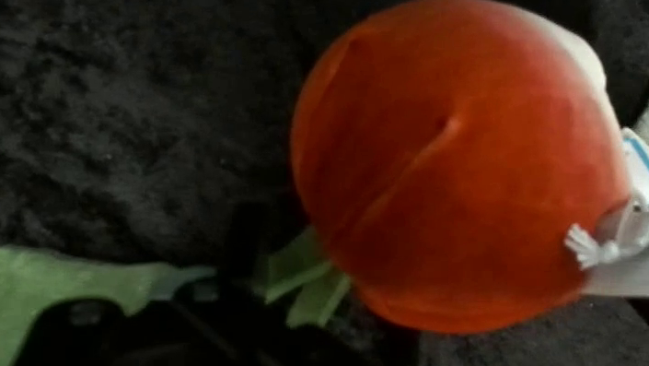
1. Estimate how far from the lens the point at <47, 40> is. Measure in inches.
Depth: 8 in.
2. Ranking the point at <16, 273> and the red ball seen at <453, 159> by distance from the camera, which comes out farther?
That's the point at <16, 273>.
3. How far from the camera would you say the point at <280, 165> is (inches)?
Around 8 in.
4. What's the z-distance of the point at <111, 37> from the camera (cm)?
About 20 cm.
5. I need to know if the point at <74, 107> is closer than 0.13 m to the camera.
Nope
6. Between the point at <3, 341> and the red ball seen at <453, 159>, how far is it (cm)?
Close to 16 cm.
